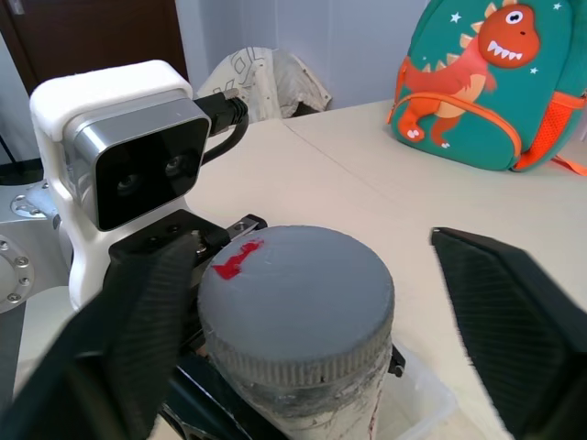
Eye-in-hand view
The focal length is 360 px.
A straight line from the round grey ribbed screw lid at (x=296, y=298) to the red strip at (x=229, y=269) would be 1.9 cm long.
